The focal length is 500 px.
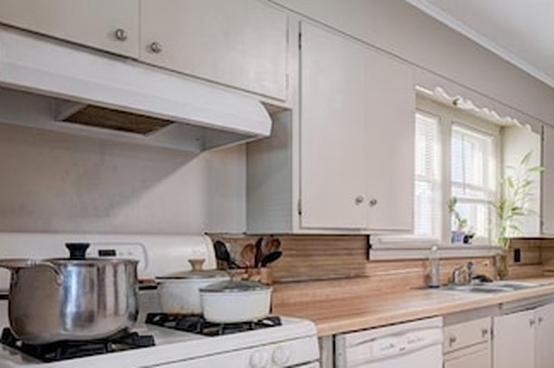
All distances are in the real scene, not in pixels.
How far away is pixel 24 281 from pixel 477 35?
113 inches

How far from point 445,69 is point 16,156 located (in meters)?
2.18

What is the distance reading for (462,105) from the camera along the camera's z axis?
312cm

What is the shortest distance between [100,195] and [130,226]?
15 centimetres

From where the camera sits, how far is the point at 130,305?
1.35 meters

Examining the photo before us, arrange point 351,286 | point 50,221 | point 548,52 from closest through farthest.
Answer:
point 50,221, point 351,286, point 548,52

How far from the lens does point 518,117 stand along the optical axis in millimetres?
3516

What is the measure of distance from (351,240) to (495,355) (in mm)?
998

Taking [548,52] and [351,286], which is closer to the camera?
[351,286]

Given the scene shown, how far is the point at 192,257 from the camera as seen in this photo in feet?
6.32

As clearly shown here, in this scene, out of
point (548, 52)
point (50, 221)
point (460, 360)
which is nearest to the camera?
point (50, 221)

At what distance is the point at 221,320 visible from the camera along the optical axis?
1484 mm

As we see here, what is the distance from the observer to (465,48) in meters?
3.07

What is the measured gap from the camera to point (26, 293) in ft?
4.17

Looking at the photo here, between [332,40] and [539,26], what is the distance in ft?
5.04

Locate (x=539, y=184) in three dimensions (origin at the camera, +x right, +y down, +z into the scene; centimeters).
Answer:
(209, -1, 370)

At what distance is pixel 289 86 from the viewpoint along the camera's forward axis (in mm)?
2127

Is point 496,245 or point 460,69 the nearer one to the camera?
point 460,69

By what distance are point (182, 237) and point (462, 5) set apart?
2.00 metres

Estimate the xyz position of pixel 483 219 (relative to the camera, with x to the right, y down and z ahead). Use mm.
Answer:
(1661, 281, 3794)

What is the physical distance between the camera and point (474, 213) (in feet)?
12.3

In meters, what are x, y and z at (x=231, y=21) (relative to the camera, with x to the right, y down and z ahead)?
(-0.14, -0.59, 1.99)

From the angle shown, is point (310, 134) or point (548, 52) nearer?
point (310, 134)
